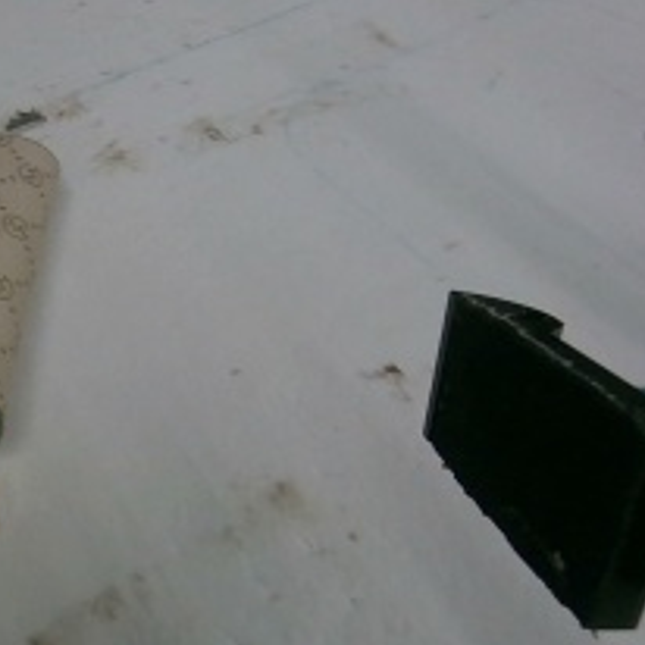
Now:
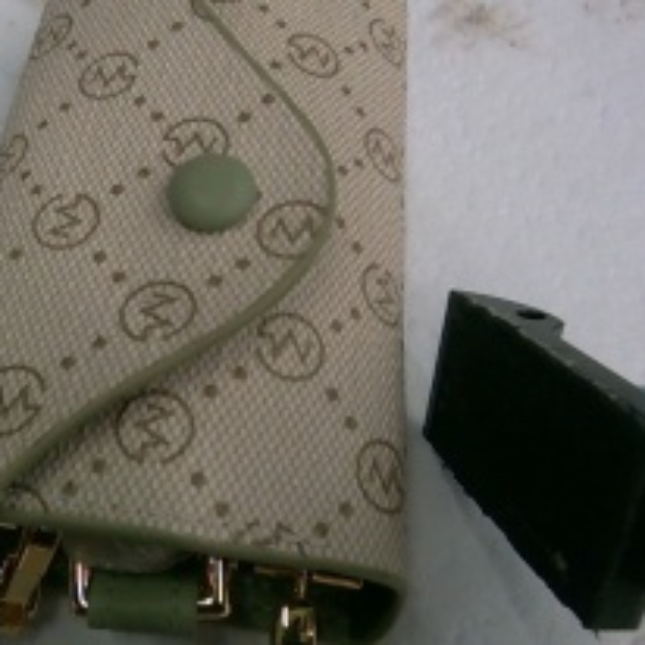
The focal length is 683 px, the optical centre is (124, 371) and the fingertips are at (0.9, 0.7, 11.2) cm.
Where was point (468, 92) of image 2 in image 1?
[106, 196]
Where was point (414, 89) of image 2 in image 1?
[78, 197]
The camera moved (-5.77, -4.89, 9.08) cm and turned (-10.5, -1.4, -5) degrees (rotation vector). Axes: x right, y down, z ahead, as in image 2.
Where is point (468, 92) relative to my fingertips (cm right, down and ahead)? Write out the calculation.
Same point in image 1: (106, 196)
Lens distortion: small
Without the rotation = (106, 196) rotated by (10.5, 1.4, 5) degrees = (144, 54)
Disparity in x = 144 − 468 = -324 px
Pixels from centre = 144 − 124 = 20 px
Depth = (focal length × move right − pixels from centre × move ahead) ÷ disparity = (683 × (-5.77) − 20 × 9.08) ÷ (-324) = (-3940.91 − 181.6) ÷ (-324) = -4122.51 ÷ (-324) = 12.7 cm
Right of the camera = (x − centre x) × depth ÷ focal length = (468 − 124) × 12.7 ÷ 683 = 6.4 cm
Down from the camera = (y − centre y) × depth ÷ focal length = (92 − 371) × 12.7 ÷ 683 = -5.2 cm
Offset = (right, down, depth) − fingertips = (6.4, -5.2, 12.7) − (0.9, 0.7, 11.2) = (5.5, -5.9, 1.5) cm
Is that point where the fingertips would close? no
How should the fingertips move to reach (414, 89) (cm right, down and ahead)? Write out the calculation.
Same point in image 1: (78, 197)
Lens distortion: small
Without the rotation = (78, 197) rotated by (10.5, 1.4, 5) degrees = (114, 53)
Disparity in x = 114 − 414 = -300 px
Pixels from centre = 114 − 124 = -10 px
Depth = (focal length × move right − pixels from centre × move ahead) ÷ disparity = (683 × (-5.77) − (-10) × 9.08) ÷ (-300) = (-3940.91 − (-90.8)) ÷ (-300) = -3850.11 ÷ (-300) = 12.8 cm
Right of the camera = (x − centre x) × depth ÷ focal length = (414 − 124) × 12.8 ÷ 683 = 5.4 cm
Down from the camera = (y − centre y) × depth ÷ focal length = (89 − 371) × 12.8 ÷ 683 = -5.3 cm
Offset = (right, down, depth) − fingertips = (5.4, -5.3, 12.8) − (0.9, 0.7, 11.2) = (4.5, -6.0, 1.6) cm
Is that point where the fingertips would close? no
